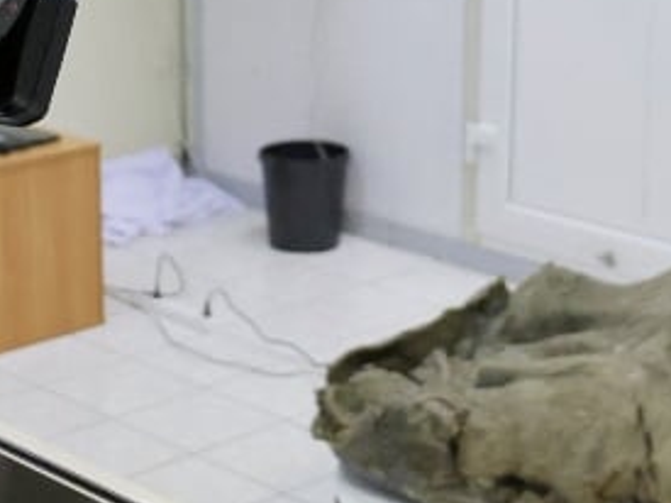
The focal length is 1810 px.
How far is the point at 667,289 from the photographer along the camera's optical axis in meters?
2.60

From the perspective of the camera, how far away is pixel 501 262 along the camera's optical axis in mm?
4032

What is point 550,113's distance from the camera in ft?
12.7

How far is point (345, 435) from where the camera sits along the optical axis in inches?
95.7

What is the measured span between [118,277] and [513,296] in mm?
1425

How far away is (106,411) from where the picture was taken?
3227mm

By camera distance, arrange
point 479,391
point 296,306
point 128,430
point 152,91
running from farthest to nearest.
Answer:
point 152,91 → point 296,306 → point 128,430 → point 479,391

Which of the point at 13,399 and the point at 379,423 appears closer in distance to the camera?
the point at 379,423

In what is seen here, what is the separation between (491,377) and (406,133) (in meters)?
1.82

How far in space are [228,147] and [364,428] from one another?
2.28 m

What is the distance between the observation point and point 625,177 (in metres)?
3.76

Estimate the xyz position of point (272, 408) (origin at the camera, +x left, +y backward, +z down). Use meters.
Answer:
(0.11, -3.23, 0.28)

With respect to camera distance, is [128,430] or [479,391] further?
[128,430]

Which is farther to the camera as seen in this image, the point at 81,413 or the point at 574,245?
the point at 574,245

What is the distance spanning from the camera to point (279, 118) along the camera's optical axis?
4.46 m

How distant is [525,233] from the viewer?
13.0ft

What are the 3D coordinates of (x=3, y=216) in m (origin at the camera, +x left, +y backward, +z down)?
(0.65, -3.54, -0.07)

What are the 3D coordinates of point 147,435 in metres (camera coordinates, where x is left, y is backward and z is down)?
(0.32, -3.11, 0.32)

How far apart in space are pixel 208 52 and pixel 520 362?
2.31 m

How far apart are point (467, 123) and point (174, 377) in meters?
1.03

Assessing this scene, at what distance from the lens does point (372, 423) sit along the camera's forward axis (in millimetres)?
2392

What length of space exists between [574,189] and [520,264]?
226 mm

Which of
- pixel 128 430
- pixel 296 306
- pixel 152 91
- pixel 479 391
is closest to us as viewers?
pixel 479 391
